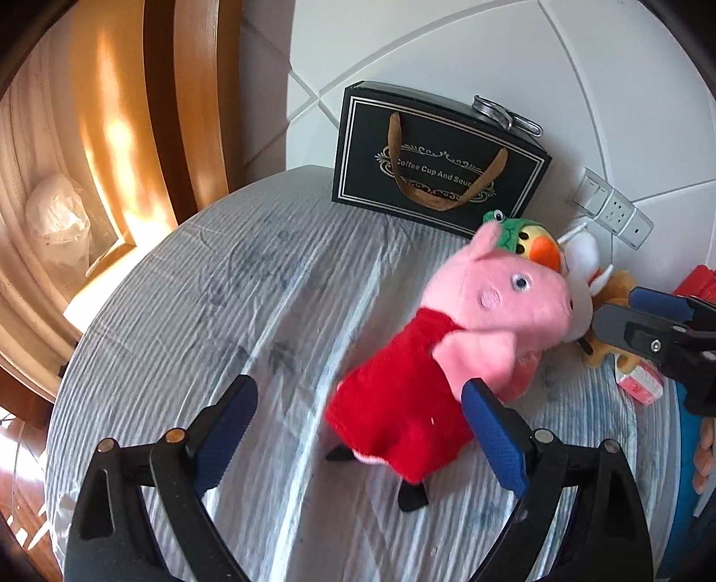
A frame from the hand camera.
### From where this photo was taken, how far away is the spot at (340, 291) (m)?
0.298 m

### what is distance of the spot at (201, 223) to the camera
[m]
0.337 m

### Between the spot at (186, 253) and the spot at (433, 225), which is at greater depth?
The spot at (433, 225)

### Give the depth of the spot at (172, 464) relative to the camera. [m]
0.053 m

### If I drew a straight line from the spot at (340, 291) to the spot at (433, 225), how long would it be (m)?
0.191 m

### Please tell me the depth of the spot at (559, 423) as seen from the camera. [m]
0.223 m

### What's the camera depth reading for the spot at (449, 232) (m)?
0.390 m

